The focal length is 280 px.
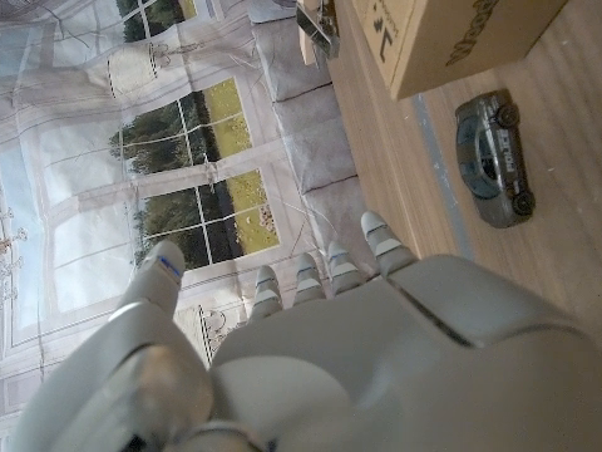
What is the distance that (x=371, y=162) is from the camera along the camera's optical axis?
0.439 metres

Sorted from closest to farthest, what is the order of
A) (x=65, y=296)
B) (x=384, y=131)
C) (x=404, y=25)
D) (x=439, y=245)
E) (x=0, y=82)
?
1. (x=404, y=25)
2. (x=439, y=245)
3. (x=384, y=131)
4. (x=65, y=296)
5. (x=0, y=82)

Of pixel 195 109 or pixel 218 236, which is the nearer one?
pixel 218 236

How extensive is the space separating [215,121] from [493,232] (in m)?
0.507

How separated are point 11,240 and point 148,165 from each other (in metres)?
0.331

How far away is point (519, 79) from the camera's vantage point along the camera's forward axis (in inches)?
6.43

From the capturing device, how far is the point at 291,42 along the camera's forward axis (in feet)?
1.939

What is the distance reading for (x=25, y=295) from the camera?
0.476 metres

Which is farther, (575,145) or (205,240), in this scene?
(205,240)

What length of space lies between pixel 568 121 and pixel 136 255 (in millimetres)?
524

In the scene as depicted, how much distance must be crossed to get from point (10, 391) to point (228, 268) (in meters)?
0.466

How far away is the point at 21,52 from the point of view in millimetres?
600

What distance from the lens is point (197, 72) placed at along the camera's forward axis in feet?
1.896

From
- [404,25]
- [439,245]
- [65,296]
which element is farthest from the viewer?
[65,296]

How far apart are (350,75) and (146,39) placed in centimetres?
50.7

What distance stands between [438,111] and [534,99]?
0.088m

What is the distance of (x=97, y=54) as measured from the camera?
2.006ft

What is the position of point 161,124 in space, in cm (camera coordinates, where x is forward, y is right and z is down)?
(55.5, -29.4, -19.4)

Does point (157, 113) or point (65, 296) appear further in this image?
point (157, 113)

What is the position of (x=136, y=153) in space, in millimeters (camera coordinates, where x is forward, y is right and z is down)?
(521, -329, -132)

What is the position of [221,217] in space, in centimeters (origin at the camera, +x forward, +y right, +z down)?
(50.5, -15.0, -1.4)

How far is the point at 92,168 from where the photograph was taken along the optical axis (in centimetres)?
49.5

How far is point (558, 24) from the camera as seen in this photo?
0.455 ft
